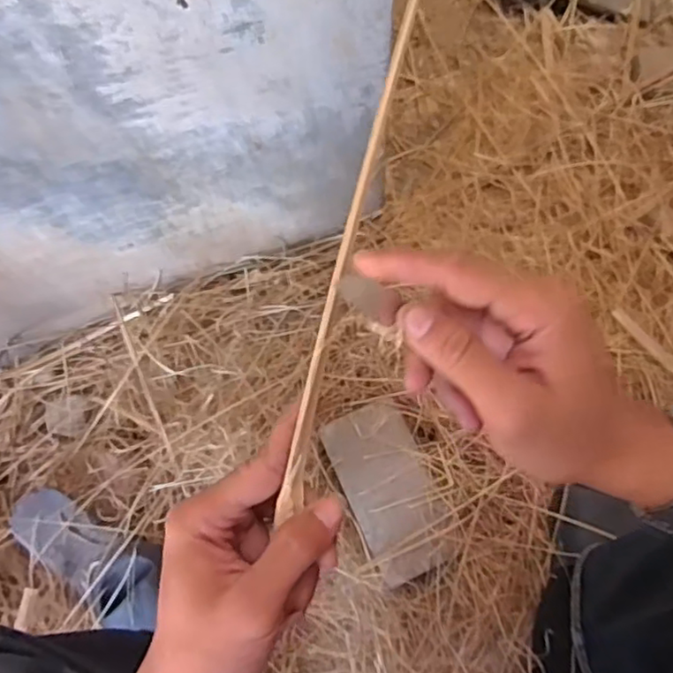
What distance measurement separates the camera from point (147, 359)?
2.882 feet

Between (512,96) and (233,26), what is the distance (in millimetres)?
591

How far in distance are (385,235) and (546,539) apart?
446mm

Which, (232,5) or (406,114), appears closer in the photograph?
(232,5)

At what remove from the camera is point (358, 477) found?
0.790m

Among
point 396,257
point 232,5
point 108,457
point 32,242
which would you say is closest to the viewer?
point 396,257

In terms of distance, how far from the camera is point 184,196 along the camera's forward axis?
730 millimetres

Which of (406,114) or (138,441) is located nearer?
(138,441)

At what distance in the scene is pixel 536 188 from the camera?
0.958m

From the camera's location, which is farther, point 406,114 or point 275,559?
point 406,114

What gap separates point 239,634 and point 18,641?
0.207 meters

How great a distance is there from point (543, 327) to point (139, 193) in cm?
53.9

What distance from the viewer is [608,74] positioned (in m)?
0.991

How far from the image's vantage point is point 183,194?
72.7 cm

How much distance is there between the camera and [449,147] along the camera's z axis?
39.24 inches

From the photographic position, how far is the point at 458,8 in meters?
1.098

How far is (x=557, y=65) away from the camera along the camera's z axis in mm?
1043

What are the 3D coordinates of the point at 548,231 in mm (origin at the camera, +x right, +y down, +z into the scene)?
(300, -148, 914)

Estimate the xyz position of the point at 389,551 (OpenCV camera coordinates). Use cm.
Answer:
(6.4, 25.6, 76.8)

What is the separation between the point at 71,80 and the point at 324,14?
22.2 cm

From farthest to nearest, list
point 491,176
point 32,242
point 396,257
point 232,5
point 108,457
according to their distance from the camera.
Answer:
point 491,176 > point 108,457 > point 32,242 > point 232,5 > point 396,257

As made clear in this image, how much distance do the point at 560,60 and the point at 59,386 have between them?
3.013ft

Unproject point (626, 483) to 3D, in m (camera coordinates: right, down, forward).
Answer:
(0.128, 0.065, 0.285)
